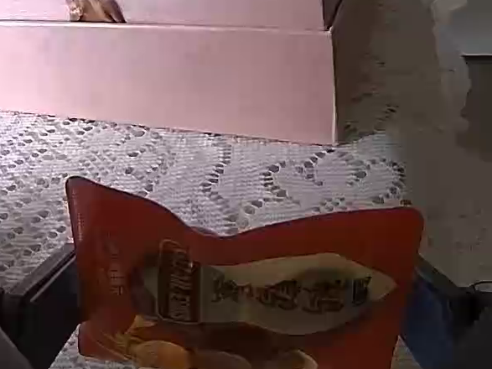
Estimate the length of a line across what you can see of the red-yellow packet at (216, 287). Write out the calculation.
True size: about 6.1 cm
Endpoints: (79, 275), (404, 305)
Size in pixels = sqrt((404 - 79)^2 + (305 - 275)^2) = 326 px
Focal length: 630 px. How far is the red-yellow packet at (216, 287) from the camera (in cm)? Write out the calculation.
Depth = focal length * true size / size in pixels = 630 * 6.1 / 326 = 11.8 cm
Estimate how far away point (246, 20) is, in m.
0.21
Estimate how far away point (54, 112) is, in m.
0.27
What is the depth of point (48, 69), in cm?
25.6
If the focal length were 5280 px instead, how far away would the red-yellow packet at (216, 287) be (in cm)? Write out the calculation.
Depth = focal length * true size / size in pixels = 5280 * 6.1 / 326 = 98.8 cm
